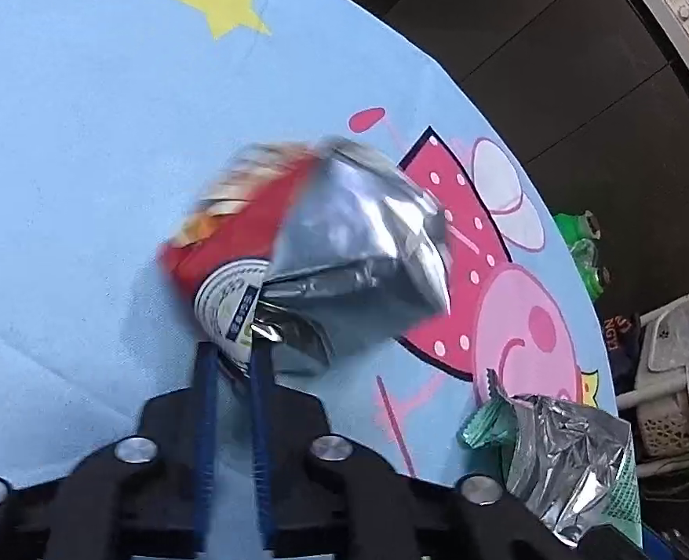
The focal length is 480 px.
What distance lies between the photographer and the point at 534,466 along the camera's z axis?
16.5 centimetres

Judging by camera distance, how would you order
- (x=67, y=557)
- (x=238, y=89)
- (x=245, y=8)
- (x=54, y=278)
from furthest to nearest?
(x=245, y=8) → (x=238, y=89) → (x=54, y=278) → (x=67, y=557)

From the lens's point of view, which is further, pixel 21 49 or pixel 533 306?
pixel 533 306

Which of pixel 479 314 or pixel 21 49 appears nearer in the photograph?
pixel 21 49

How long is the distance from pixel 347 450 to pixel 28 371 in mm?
83

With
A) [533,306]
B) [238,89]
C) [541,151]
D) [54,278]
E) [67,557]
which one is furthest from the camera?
[541,151]

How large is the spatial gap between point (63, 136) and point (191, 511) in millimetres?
120

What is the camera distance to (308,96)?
0.674 ft

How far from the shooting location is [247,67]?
0.619 feet

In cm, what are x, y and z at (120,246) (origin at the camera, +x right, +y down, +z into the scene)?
(-6.5, -1.0, 13.0)

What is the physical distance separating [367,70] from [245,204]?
0.16 meters

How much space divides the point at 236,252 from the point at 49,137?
0.244 ft

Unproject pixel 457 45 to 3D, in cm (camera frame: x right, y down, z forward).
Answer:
(36.7, -67.3, 128.6)

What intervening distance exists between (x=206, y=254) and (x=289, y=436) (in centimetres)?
5.3

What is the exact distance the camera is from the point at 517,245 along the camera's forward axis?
10.69 inches

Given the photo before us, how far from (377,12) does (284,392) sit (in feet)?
4.91

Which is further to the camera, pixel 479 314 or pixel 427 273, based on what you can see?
pixel 479 314

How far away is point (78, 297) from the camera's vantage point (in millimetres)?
118

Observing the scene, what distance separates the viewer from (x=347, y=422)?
16.0 centimetres

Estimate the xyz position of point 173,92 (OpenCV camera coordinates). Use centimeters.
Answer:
(-6.1, -7.0, 16.0)

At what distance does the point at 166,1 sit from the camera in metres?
0.17

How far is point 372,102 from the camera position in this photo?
233 millimetres

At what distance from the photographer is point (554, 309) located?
276 mm
